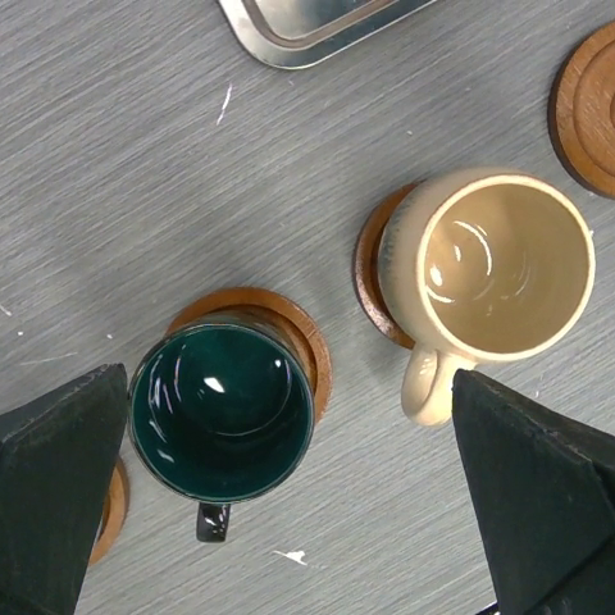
Prompt: How should I move, left or right, to get my gripper in line with the dark green cup located at 221,410?
Response: Left.

Prompt: If you want to line up with the beige cup located at 504,264, is it a left or a right move?
Response: Right.

Prompt: Along the direction of approach, how far does the dark green cup located at 221,410 lie ahead of the tips? I need it in inches.
Response: 3.6 inches.

